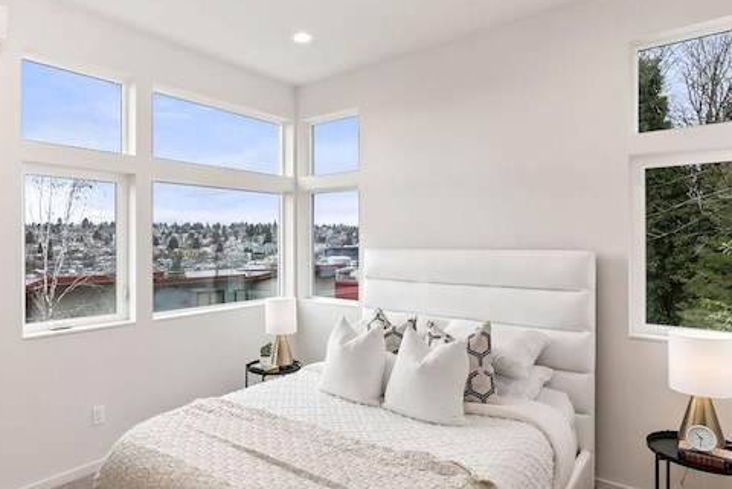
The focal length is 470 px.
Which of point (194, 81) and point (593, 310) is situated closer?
point (593, 310)

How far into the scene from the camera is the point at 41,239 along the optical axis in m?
2.81

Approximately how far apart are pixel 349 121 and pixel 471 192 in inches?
54.6

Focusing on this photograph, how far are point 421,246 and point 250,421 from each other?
1.95m

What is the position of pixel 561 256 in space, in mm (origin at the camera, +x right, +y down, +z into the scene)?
(1162, 73, 2976)

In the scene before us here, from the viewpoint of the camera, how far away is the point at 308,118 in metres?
4.36

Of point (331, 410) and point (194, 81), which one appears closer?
point (331, 410)

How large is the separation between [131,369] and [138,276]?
0.65 meters

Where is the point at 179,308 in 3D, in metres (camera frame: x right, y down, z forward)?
(-1.49, 0.51, 3.61)

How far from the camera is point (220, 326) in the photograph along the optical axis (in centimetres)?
379

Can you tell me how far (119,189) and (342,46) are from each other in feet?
6.38

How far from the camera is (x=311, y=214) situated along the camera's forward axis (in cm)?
451

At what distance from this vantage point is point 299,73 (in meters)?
4.08

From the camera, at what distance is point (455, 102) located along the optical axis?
355cm

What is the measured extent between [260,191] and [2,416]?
8.20 feet

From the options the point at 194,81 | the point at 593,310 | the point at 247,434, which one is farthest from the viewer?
the point at 194,81

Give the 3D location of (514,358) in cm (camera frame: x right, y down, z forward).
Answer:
(82, 64, 274)

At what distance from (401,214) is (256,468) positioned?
2.42 meters

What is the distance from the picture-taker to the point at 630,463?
290 centimetres

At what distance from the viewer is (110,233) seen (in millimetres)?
3192

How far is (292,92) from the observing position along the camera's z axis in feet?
14.4

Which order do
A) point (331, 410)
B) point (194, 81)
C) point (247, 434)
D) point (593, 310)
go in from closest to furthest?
1. point (247, 434)
2. point (331, 410)
3. point (593, 310)
4. point (194, 81)

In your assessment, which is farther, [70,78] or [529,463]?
[70,78]
